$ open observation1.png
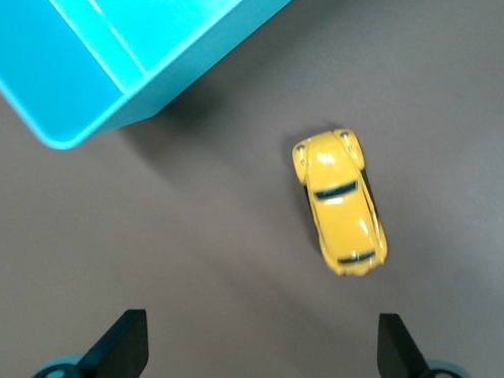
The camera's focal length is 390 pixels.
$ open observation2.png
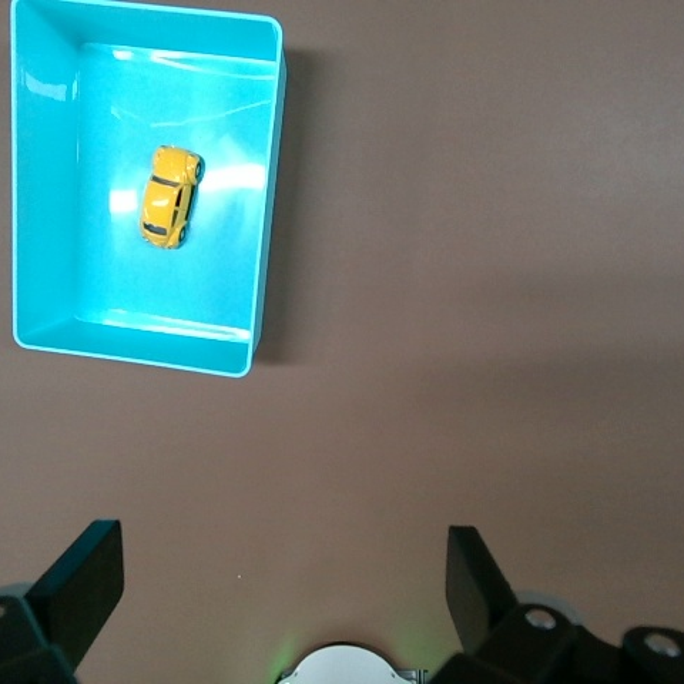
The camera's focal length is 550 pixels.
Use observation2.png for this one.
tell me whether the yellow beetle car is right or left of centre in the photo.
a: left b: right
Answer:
a
